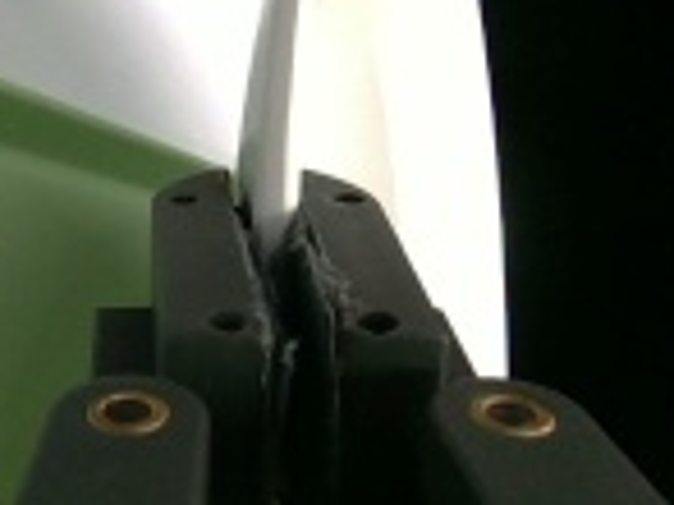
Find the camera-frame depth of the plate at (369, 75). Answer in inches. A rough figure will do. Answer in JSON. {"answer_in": 10}
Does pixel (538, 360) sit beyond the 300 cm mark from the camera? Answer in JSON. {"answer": false}
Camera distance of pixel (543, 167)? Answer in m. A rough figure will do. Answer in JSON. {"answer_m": 1.46}
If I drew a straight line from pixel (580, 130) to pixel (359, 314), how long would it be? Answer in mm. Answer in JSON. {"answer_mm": 1405}
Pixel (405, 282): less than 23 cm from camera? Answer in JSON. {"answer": true}
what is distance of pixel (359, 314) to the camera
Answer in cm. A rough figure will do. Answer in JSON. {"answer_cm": 9}
